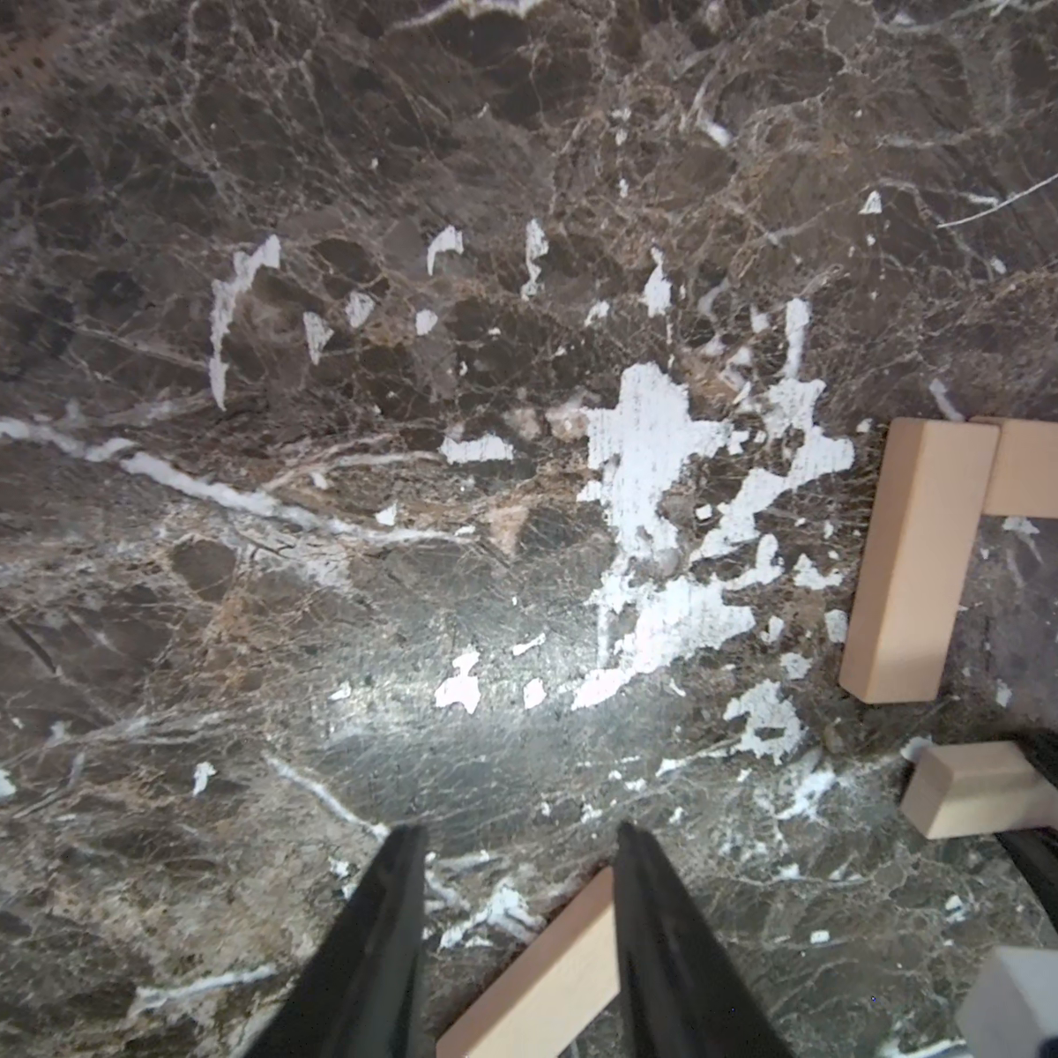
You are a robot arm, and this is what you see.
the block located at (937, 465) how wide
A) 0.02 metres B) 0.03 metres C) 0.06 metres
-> B
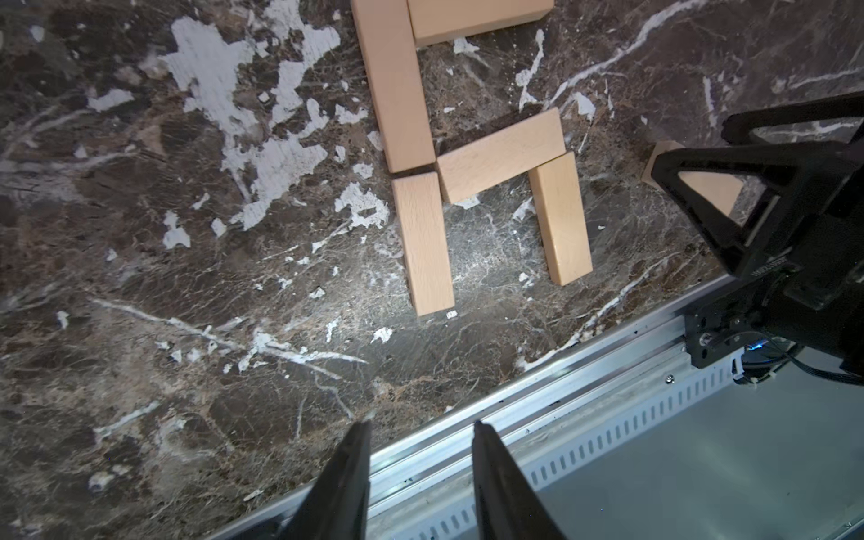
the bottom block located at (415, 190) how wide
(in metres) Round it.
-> 0.03 metres
